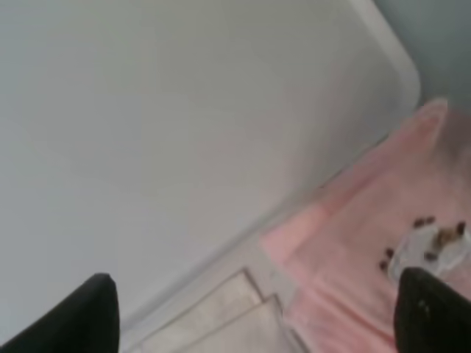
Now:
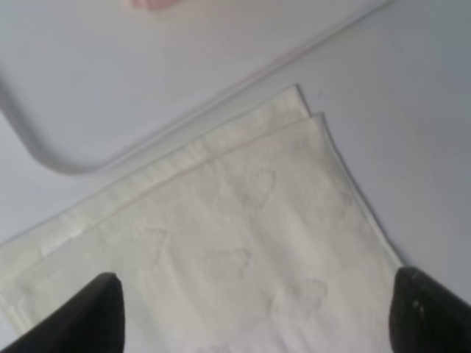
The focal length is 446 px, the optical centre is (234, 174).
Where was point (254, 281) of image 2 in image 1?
out of view
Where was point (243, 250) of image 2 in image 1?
out of view
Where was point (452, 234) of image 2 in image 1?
out of view
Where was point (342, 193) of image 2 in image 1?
out of view
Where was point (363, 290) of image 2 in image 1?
out of view
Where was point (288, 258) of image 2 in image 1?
out of view
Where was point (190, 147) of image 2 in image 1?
out of view
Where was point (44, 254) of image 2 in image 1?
out of view
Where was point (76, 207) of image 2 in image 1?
out of view
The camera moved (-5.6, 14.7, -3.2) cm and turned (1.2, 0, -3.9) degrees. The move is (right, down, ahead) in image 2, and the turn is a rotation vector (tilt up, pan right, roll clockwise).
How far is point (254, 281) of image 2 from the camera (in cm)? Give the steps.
In image 1: out of view, so can't triangulate
Estimated depth ≈ 29.6 cm
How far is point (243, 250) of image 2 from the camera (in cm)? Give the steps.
In image 1: out of view, so can't triangulate
Estimated depth ≈ 29.5 cm
